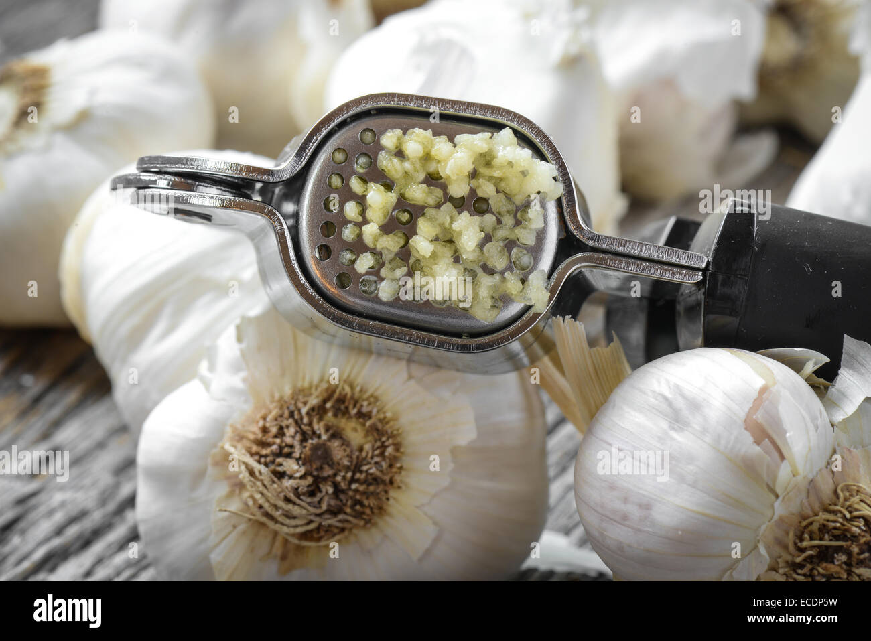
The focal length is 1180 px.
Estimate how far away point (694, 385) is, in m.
0.146
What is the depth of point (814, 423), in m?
0.145
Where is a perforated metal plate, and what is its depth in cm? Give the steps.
Pixel: (333, 222)
Opposite edges: (307, 173), (526, 306)
Size in the image = sqrt((526 - 307)**2 + (306 - 173)**2) = 256 px
Real size ~ 3.2 cm
Distance from the camera = focal length * real size / size in the image = 1180 * 3.2 / 256 = 14.8 cm
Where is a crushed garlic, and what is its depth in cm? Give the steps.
Pixel: (453, 226)
Opposite edges: (353, 177), (534, 242)
Size in the image = sqrt((534 - 353)**2 + (242 - 177)**2) = 192 px
Real size ~ 2.4 cm
Distance from the camera = focal length * real size / size in the image = 1180 * 2.4 / 192 = 14.8 cm
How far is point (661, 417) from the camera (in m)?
0.146
